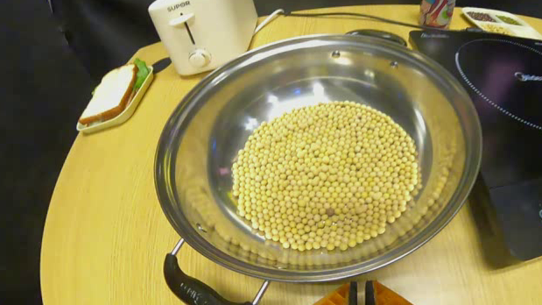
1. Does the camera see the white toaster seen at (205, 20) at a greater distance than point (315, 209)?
yes
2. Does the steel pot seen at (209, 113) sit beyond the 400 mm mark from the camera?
no
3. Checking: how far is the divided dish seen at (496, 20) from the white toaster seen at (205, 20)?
531 mm
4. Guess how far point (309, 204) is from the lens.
231 mm
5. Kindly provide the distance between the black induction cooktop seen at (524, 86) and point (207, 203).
347 mm
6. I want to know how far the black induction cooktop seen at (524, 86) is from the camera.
200 mm
